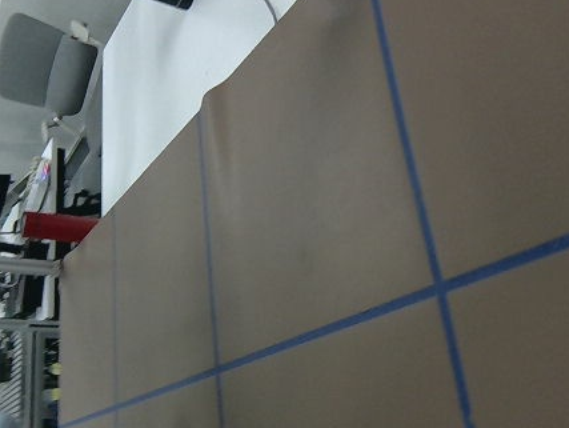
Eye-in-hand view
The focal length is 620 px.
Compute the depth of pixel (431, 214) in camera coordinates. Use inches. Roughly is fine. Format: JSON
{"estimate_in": 21}
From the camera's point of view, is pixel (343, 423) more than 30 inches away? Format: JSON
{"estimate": false}
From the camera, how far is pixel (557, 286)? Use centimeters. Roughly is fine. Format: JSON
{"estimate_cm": 42}
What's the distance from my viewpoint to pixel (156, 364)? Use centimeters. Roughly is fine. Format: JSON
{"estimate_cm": 98}
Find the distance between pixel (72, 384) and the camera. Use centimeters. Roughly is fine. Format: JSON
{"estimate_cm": 136}
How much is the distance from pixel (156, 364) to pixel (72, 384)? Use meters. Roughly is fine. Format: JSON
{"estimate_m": 0.49}
